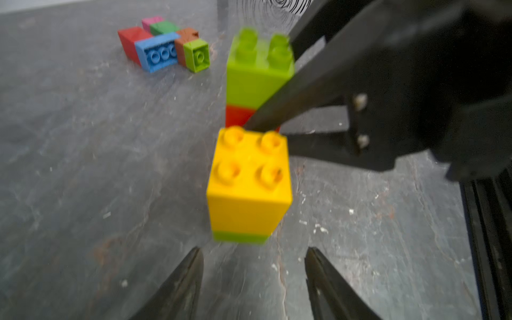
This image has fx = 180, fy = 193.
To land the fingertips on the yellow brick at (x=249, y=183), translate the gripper 2 millimeters left, 50 millimeters up and 5 millimeters back.
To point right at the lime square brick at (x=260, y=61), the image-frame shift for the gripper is up.
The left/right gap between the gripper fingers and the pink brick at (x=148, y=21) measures 167 millimeters left.
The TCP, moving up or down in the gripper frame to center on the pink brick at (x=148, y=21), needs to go 144 millimeters up.
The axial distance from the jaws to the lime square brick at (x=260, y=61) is 30 millimeters.
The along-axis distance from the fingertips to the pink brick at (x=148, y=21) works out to 283 millimeters.
